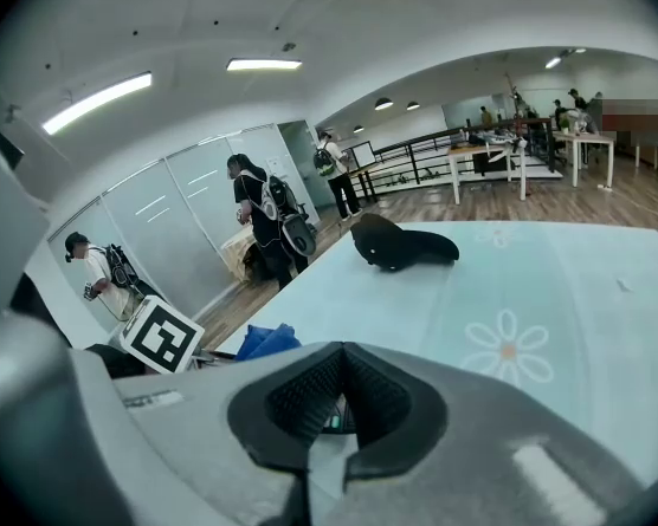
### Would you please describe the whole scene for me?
The view is a wide, curved one from just behind a gripper, facing a pale table with a flower pattern and a black cap on it. To the left, people wearing backpacks stand near frosted or glass-like panels, and a black-and-white square marker is visible in front of them. Further back there are white tables, a dark railing, a wooden-looking floor and more people under ceiling lights.

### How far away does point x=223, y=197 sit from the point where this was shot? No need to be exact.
Approximately 261 centimeters.

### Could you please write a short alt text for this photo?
A wrist or hand-held gripper camera looks across a table in a busy workshop-like room where several people are standing.

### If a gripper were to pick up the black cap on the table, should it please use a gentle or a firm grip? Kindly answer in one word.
Gentle

